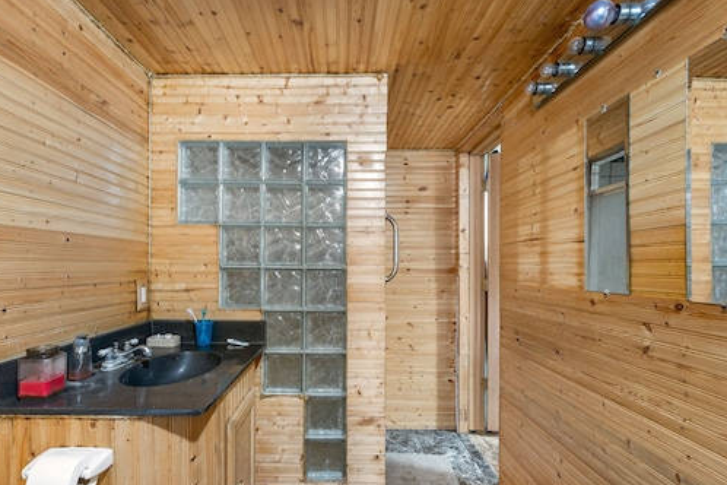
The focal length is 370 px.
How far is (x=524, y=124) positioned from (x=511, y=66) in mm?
317

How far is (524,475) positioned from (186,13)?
282 centimetres

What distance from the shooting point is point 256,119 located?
2093mm

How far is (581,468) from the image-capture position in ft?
5.15

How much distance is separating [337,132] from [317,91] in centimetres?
26

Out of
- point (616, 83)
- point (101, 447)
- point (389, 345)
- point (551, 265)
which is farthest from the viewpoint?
point (389, 345)

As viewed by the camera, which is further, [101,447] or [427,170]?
[427,170]

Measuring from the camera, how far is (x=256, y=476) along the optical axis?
2.01 meters

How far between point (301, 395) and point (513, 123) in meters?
2.01

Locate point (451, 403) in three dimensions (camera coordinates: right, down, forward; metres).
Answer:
(0.77, 1.45, 3.39)

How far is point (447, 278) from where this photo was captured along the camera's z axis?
3479 millimetres

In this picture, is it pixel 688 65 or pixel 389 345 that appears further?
pixel 389 345

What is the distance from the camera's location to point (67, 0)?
142 cm

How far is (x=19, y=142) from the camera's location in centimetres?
118

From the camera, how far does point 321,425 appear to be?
208 centimetres

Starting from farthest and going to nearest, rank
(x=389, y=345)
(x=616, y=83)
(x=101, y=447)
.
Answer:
1. (x=389, y=345)
2. (x=616, y=83)
3. (x=101, y=447)

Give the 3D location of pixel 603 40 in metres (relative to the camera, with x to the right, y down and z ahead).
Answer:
(0.87, -0.74, 1.47)

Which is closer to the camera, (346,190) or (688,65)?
(688,65)

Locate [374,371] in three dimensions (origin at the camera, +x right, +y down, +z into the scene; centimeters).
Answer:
(5, 73, 209)

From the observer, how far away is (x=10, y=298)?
44.5 inches

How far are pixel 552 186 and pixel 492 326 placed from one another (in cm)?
178

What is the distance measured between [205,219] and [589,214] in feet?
6.18

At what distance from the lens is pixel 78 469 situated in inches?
37.3
